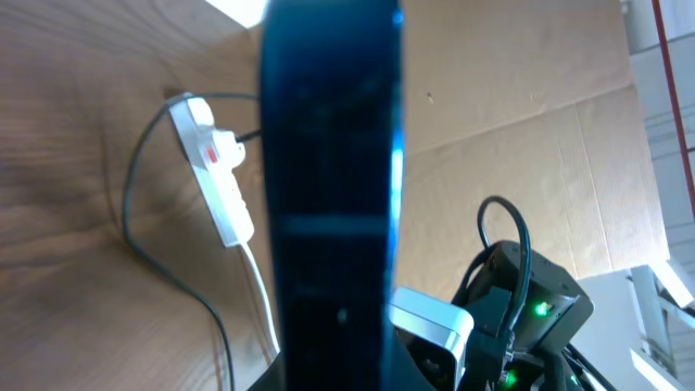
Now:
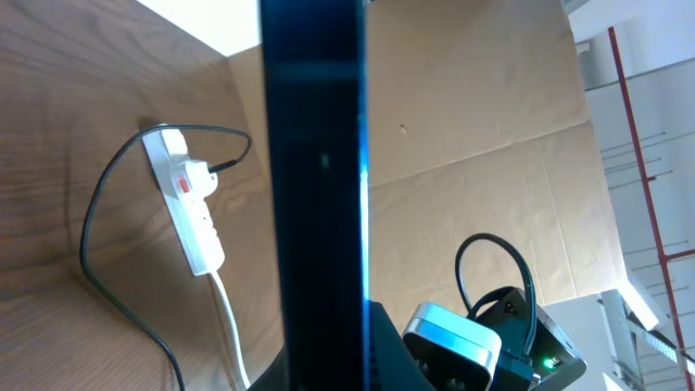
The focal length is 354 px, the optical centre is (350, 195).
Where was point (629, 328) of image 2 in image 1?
[660, 305]
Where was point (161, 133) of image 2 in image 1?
[187, 103]
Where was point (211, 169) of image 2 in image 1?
[238, 139]
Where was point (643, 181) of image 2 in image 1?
[683, 153]
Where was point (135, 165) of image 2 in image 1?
[163, 135]
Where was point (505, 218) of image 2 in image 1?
[537, 190]
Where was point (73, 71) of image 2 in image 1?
[100, 38]
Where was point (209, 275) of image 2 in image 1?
[239, 246]
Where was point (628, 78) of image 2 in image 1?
[670, 41]
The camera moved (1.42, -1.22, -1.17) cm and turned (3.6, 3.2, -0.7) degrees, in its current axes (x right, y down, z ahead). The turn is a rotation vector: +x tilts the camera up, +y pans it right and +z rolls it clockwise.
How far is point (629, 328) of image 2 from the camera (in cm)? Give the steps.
Same point in image 1: (660, 305)
Lens distortion: small
With the camera's turn undone = (660, 305) rotated by (-3.6, -3.2, 0.7) degrees = (631, 328)
Parallax in x = 631 - 629 = 2 px, too small to triangulate
Estimated depth ≈ 339.4 cm
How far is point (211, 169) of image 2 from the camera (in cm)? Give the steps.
Same point in image 1: (238, 139)
Lens distortion: small
With the camera's turn undone = (238, 139) rotated by (-3.6, -3.2, 0.7) degrees = (217, 159)
Parallax in y = 159 - 169 = -10 px
Pixels from centre = 159 - 195 = -36 px
Depth = (focal length · move down - pixels from centre · move ahead) / parallax = (354 · (-1.22) - (-36) · (-1.17)) / (-10) = (-431.88 - 42.12) / (-10) = -474 / (-10) = 47.4 cm
